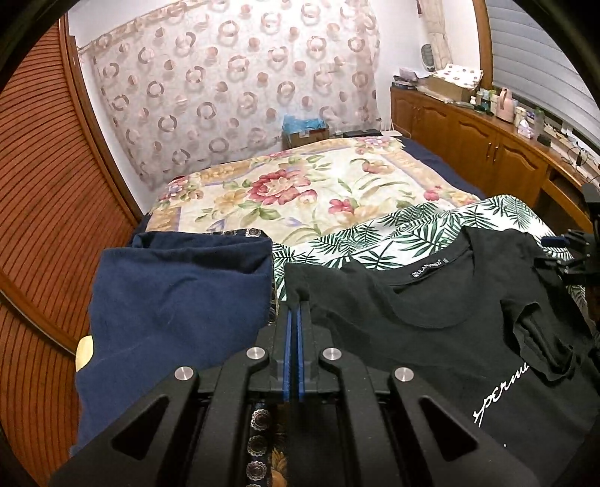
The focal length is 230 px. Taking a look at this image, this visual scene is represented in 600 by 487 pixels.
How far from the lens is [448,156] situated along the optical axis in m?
1.267

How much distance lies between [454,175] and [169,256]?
3.718 feet

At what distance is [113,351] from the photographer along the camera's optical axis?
119mm

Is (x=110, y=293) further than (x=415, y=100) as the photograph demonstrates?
No

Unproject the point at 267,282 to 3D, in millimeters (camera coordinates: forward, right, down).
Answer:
(167, -20, 21)

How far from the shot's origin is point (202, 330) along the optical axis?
13.3 cm

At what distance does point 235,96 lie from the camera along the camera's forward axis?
1358mm

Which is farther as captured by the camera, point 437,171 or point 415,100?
point 415,100

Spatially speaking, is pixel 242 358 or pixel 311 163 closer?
pixel 242 358

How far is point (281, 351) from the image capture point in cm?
8.1

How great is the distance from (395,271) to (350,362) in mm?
195

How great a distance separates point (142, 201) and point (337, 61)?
6.461 feet

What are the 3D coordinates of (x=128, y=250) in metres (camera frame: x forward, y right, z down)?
(0.173, -0.151, -0.003)

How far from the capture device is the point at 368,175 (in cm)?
88.1

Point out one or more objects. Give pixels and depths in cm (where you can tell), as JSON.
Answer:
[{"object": "floral bedspread", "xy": [300, 187], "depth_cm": 87.6}, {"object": "slatted wooden door", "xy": [45, 187]}, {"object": "folded navy garment", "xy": [176, 299], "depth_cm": 15.0}, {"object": "black T-shirt", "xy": [442, 329], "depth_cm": 19.2}]

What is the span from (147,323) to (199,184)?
100.5 cm

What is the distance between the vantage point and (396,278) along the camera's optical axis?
9.27 inches

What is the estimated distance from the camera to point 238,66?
1207 mm
